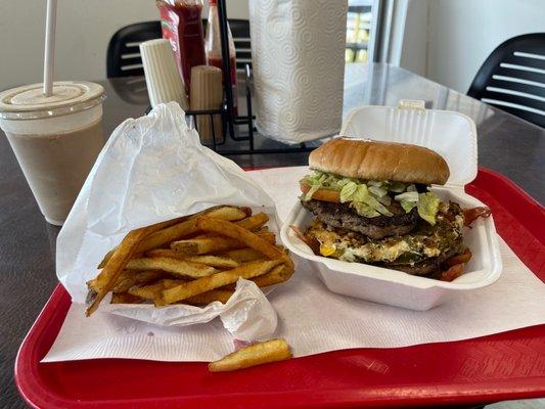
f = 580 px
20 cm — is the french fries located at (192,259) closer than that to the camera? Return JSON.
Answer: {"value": false}
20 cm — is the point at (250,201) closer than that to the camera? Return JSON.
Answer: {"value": false}
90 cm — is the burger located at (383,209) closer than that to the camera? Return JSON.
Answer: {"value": true}
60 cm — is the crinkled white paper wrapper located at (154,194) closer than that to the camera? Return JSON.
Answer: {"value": true}
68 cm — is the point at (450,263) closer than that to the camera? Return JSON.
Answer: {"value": true}
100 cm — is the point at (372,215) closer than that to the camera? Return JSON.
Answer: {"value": true}
